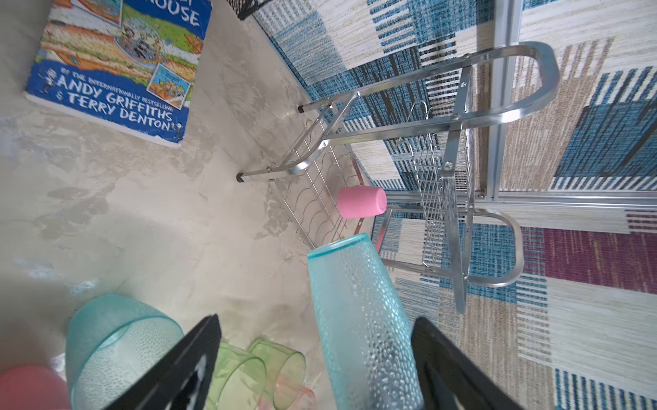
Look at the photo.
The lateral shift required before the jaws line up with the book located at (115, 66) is 21.4 cm to the left.
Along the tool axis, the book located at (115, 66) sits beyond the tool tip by 22.5 cm.
